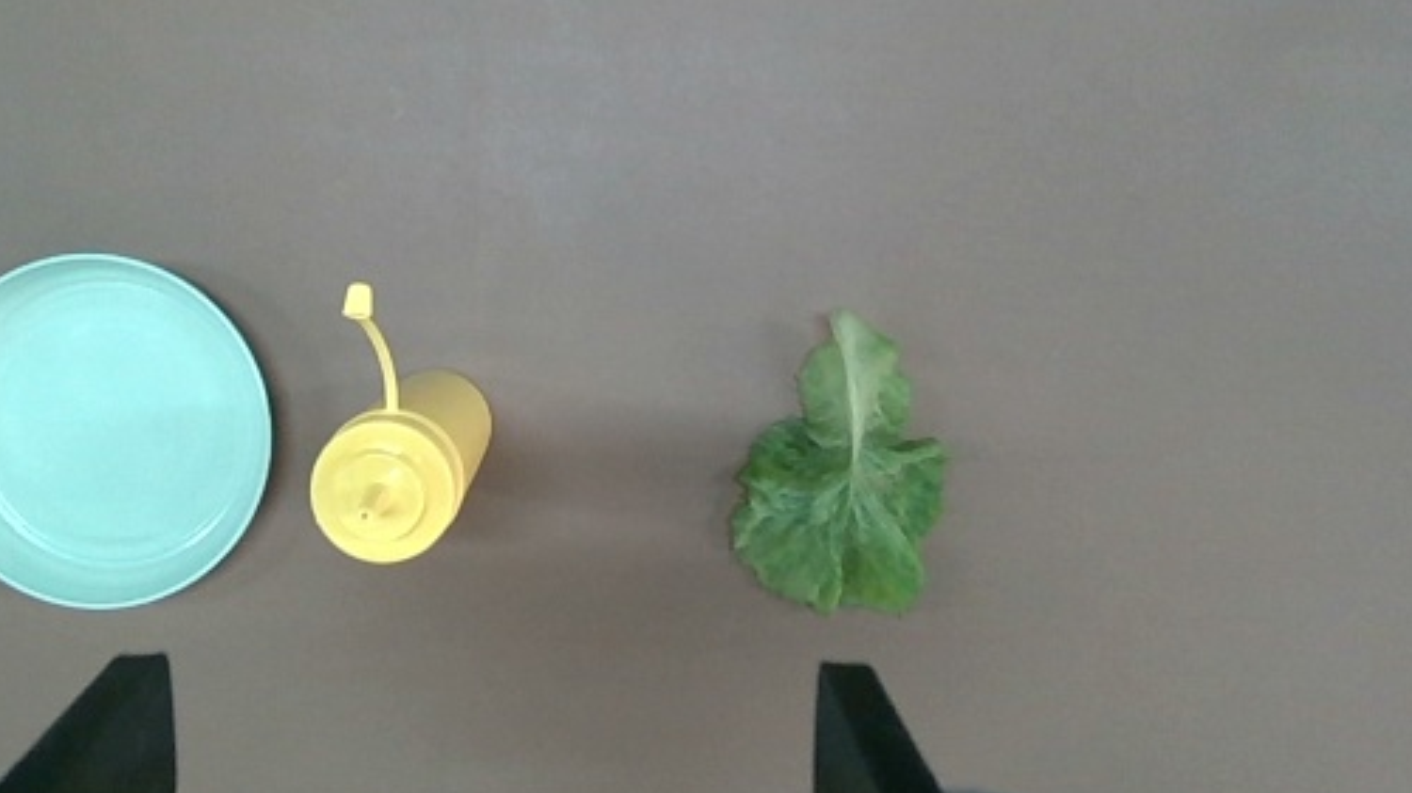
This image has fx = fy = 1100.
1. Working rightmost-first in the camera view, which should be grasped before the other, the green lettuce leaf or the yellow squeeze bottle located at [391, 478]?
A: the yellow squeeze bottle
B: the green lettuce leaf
B: the green lettuce leaf
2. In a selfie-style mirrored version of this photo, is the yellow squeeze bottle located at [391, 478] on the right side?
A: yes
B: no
A: yes
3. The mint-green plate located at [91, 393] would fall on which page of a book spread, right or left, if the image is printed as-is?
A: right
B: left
B: left
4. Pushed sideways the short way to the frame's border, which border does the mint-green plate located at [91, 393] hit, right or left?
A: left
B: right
A: left
